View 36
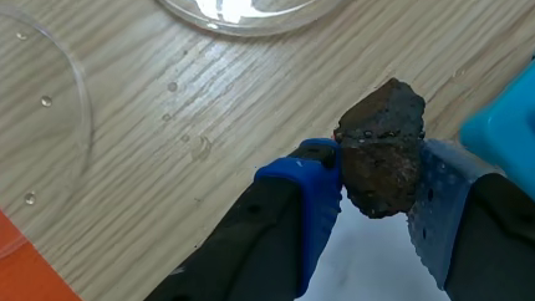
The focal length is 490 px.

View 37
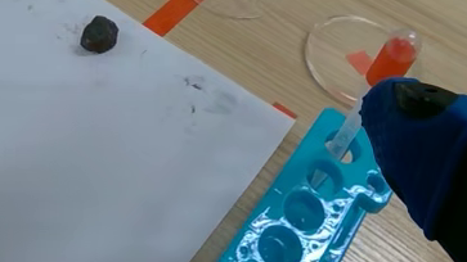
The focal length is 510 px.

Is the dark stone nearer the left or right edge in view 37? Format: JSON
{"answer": "left"}
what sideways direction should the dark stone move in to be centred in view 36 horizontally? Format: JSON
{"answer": "left"}
